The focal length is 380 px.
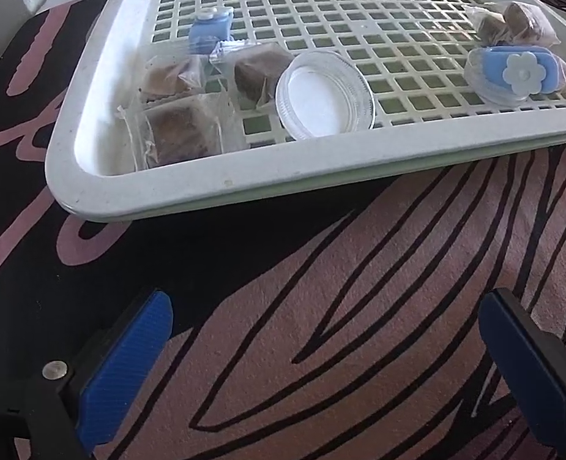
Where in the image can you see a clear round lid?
(324, 97)

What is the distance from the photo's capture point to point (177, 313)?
0.125 m

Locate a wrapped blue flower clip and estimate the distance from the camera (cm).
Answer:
(517, 72), 14.2 cm

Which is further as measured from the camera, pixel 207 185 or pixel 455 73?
pixel 455 73

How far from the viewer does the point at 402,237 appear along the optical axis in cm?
13.9

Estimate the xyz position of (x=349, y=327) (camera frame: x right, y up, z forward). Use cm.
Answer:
(2.1, -3.3, 12.2)

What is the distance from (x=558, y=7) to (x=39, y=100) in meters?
0.502

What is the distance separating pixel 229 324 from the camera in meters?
0.123

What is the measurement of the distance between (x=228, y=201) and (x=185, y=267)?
37mm

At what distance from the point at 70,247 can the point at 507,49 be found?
0.220m

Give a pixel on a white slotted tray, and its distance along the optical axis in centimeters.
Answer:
(370, 146), 11.3 centimeters

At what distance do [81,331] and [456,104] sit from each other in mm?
192

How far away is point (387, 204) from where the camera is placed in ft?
0.486

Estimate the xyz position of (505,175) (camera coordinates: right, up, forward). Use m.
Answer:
(0.105, 0.024, 0.155)

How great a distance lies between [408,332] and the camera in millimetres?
120

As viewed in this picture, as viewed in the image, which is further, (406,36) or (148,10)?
(148,10)

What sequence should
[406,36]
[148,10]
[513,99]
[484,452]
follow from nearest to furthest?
[484,452]
[513,99]
[406,36]
[148,10]

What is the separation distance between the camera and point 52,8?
257 mm

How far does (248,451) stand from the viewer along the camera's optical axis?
101 millimetres

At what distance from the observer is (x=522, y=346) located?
8.0cm
